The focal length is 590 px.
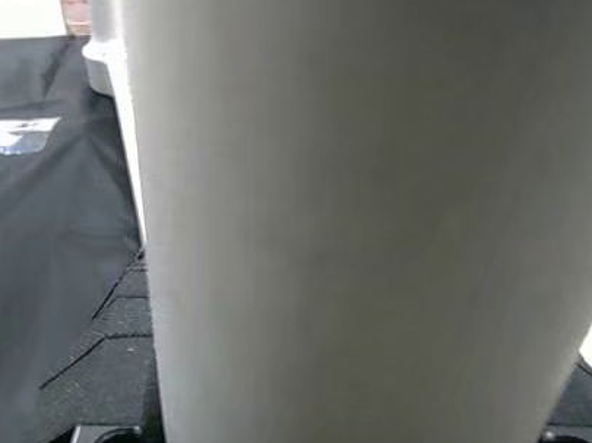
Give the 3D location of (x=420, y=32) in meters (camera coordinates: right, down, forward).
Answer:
(0.008, -0.012, 0.038)

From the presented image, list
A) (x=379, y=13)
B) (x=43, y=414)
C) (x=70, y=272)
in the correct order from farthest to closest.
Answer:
1. (x=70, y=272)
2. (x=43, y=414)
3. (x=379, y=13)

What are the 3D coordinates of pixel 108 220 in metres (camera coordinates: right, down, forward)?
(-0.118, -0.001, 0.364)

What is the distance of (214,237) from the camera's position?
48 millimetres

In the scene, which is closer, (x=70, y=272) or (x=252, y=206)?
(x=252, y=206)

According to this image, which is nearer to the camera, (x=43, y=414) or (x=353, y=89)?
(x=353, y=89)

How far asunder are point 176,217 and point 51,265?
311 mm

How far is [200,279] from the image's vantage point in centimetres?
5.1

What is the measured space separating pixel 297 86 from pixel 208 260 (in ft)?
0.057

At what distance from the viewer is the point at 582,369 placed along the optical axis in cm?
7.5

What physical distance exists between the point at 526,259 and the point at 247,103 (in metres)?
0.025

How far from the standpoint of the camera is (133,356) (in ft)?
0.213

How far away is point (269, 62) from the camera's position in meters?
0.039

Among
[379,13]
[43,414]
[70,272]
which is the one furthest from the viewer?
[70,272]

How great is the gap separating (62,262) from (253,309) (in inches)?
12.27

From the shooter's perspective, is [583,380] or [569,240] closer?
[569,240]

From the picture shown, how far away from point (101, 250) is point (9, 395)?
10.1cm

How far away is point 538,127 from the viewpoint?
4.2cm

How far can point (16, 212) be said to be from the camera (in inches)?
14.46

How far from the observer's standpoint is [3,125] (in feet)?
1.486

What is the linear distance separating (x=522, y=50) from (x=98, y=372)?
0.051 m

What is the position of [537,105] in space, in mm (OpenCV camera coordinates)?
(16, -8, 41)

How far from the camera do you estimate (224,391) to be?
0.184ft
